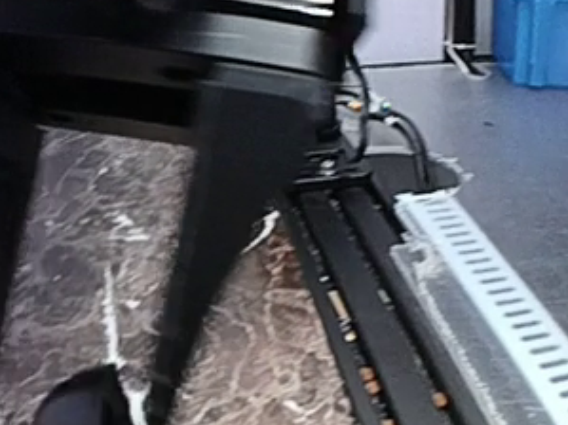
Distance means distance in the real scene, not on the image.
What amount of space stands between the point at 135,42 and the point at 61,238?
1.157 ft

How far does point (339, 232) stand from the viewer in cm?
43.6

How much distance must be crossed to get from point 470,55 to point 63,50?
2.412ft

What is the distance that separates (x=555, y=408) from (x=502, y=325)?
65 millimetres

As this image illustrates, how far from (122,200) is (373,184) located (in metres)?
0.192

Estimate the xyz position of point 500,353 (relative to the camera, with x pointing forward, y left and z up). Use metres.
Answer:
(0.320, -0.113, -0.071)

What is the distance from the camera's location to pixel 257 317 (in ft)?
1.166

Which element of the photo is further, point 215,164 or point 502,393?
point 502,393

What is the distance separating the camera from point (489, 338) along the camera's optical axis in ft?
1.081

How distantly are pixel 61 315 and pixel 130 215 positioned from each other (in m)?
0.121

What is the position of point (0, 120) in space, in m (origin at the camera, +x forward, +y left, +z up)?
(0.123, 0.057, 0.019)

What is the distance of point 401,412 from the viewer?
0.290 metres

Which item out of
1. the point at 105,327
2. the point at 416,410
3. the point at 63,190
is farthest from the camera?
the point at 63,190

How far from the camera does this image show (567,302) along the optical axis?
0.355 meters

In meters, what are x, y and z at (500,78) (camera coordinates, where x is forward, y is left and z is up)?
(0.729, -0.257, 0.154)

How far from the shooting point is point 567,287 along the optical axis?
0.367 m

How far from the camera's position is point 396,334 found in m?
0.341

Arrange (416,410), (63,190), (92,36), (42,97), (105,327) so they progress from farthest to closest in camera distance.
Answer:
(63,190) > (105,327) > (416,410) > (42,97) > (92,36)

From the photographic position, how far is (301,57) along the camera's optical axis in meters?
0.115

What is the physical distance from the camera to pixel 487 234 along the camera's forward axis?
425 mm

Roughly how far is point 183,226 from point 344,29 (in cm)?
5.0

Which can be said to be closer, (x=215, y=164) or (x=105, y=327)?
(x=215, y=164)

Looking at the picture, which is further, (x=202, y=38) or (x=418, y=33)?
(x=418, y=33)
